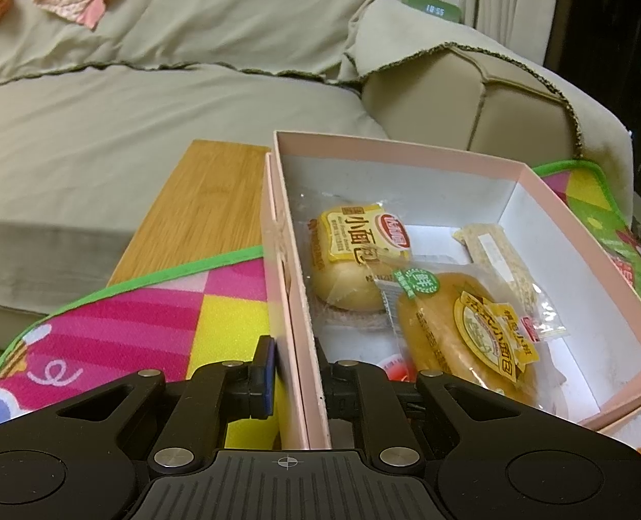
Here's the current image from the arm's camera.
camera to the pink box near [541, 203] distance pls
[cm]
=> Close to 24.1 centimeters.
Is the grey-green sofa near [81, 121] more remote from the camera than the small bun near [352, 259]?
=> Yes
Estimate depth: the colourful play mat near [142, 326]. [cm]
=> 17.6 centimeters or so.
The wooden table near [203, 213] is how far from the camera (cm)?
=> 27.1 centimeters or so.
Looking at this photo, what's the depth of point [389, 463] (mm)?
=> 59 millimeters.
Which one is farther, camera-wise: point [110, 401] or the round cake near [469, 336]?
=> The round cake near [469, 336] is the farther one.
